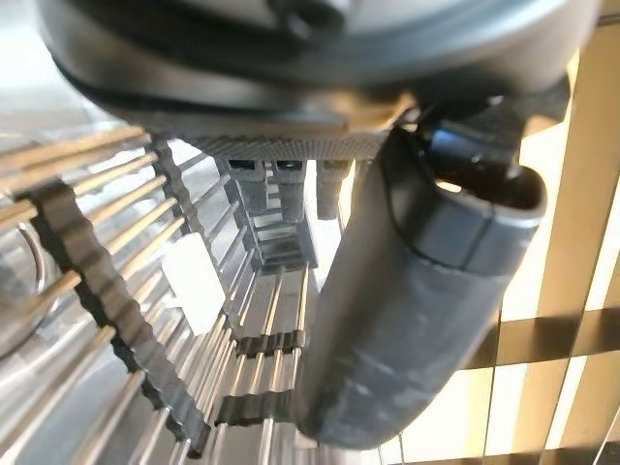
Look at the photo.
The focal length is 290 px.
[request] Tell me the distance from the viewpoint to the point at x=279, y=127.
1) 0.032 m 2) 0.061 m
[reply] 2
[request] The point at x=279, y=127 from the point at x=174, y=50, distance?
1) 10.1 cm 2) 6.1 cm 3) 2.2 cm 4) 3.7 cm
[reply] 3
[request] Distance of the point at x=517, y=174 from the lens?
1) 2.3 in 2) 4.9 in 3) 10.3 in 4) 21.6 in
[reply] 1
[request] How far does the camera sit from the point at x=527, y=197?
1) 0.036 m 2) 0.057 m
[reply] 2
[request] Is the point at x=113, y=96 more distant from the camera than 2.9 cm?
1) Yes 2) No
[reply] 1
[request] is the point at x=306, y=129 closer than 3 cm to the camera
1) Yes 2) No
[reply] 2
